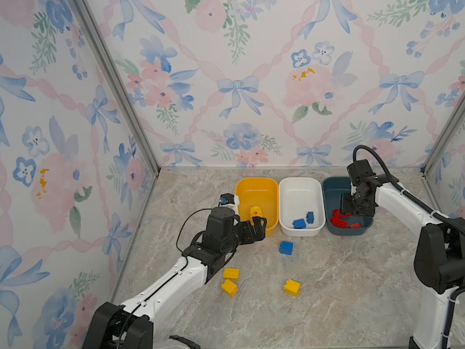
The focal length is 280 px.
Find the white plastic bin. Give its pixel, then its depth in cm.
(301, 201), 112.4 cm
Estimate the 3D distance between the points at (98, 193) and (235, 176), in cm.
50.9
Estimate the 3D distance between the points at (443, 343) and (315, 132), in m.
0.795
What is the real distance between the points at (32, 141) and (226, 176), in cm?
67.3
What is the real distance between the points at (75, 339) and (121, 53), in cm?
84.9
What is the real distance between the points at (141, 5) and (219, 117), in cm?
40.0
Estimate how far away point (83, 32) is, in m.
0.803
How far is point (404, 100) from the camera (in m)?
1.022
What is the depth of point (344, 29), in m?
0.849
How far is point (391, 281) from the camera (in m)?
0.918
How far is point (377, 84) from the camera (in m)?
0.979
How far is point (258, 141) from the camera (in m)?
1.166
